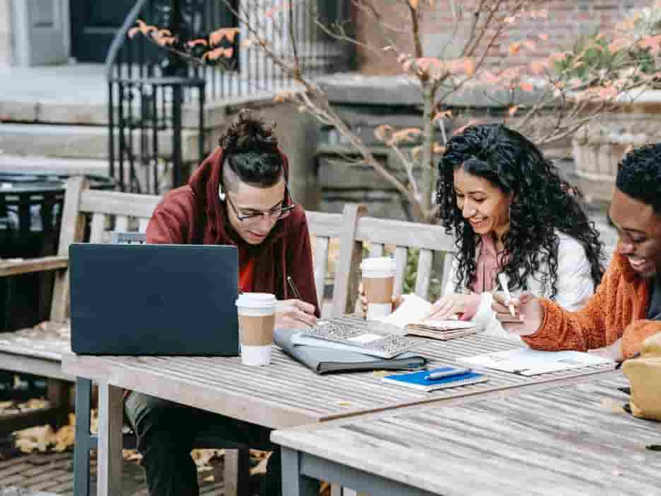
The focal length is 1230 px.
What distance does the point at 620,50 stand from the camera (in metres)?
6.81

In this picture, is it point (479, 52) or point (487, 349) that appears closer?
point (487, 349)

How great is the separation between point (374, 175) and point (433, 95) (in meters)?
4.26

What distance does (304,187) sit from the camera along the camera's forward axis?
10.2 metres

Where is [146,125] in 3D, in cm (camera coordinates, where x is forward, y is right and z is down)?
(787, -117, -78)

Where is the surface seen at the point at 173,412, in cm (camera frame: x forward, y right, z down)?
(363, -46, 48)

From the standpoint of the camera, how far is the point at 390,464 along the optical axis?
232 cm

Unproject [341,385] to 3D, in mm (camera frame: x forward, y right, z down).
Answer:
(2960, 27, 331)

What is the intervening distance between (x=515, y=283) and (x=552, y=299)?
0.43ft

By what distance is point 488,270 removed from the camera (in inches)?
162

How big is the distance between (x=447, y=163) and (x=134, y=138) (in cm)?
511

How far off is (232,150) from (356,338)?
87cm

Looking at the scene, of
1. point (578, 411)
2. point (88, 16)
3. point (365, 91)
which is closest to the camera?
point (578, 411)

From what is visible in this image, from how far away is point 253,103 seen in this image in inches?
367

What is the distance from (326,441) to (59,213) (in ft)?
12.0

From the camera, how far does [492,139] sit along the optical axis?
13.1ft

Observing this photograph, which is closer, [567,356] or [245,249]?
[567,356]

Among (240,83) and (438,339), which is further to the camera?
(240,83)

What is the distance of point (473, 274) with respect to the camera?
4.14 m

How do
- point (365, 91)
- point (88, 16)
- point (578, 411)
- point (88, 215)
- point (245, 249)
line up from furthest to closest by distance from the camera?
point (88, 16) > point (365, 91) > point (88, 215) > point (245, 249) > point (578, 411)

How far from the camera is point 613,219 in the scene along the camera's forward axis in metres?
3.16

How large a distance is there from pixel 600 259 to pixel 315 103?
5.44 m

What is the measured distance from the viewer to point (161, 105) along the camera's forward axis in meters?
9.22
